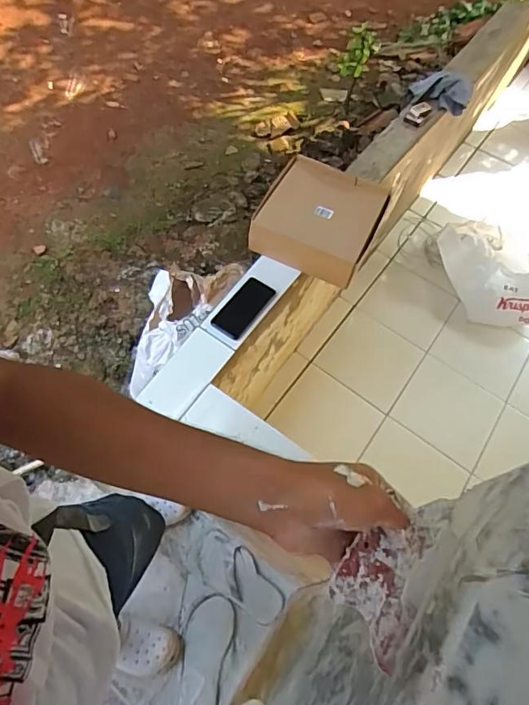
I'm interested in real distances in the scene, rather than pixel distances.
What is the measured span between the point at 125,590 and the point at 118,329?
3.968 feet

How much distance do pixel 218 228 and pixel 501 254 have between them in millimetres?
1162

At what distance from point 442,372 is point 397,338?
19.9 cm

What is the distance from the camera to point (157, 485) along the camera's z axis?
38.3cm

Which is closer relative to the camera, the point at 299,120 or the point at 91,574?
the point at 91,574

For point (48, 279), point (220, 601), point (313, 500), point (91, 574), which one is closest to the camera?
point (313, 500)

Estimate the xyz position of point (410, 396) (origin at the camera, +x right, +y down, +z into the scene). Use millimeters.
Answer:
(531, 151, 1810)

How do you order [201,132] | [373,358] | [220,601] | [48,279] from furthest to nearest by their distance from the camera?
[201,132], [48,279], [373,358], [220,601]

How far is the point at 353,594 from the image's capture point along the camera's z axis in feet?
1.28

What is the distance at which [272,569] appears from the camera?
54.33 inches

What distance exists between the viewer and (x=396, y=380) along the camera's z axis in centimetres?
169.5

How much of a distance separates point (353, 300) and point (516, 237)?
770mm

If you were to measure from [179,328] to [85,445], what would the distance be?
0.84 meters

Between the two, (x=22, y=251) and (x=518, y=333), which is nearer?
(x=518, y=333)

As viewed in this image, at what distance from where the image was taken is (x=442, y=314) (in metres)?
1.84

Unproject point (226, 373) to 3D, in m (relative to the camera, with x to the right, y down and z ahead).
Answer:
(-0.082, 0.039, 1.033)

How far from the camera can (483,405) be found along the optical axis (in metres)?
1.74

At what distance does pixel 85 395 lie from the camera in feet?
1.26

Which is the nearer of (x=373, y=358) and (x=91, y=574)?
(x=91, y=574)

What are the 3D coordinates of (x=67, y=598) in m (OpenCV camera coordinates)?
(-0.189, 0.232, 0.475)

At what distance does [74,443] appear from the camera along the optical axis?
388mm

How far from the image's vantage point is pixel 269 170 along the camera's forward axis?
2.35m

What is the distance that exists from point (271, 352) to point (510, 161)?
1.99m
